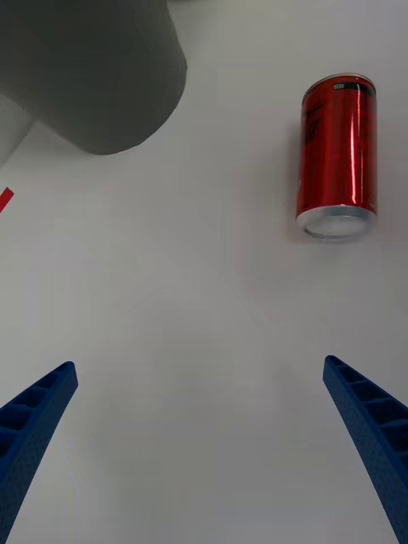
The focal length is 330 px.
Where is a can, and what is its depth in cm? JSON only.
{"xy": [337, 158], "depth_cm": 21.3}
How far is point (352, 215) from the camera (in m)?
0.207
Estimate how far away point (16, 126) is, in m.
0.402
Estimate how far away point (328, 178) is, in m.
0.212
